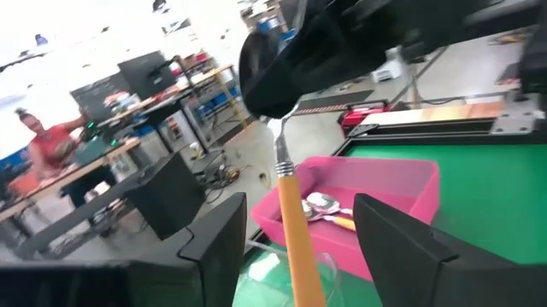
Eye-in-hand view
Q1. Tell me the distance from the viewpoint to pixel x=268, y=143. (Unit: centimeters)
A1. The camera is 351.8 centimeters from pixel x=268, y=143.

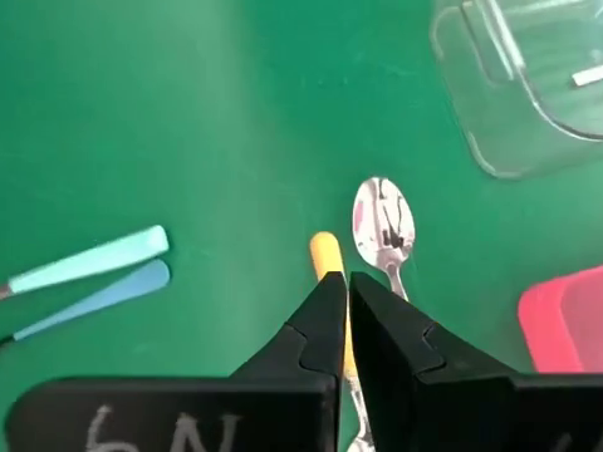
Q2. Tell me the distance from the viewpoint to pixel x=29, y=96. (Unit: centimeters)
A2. The camera is 32.9 centimeters from pixel x=29, y=96.

